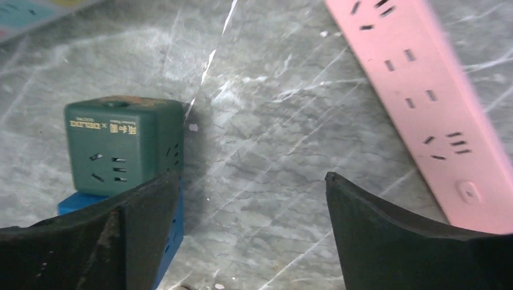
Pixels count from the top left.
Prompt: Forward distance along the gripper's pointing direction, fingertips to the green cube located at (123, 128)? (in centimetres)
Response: 2.1

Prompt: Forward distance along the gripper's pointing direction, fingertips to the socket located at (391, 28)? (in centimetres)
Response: 7.1

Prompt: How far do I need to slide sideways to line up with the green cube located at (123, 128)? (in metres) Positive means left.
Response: +0.073

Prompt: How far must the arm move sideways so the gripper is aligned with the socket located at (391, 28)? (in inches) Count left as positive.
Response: -3.3

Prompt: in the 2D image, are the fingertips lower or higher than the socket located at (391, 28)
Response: lower

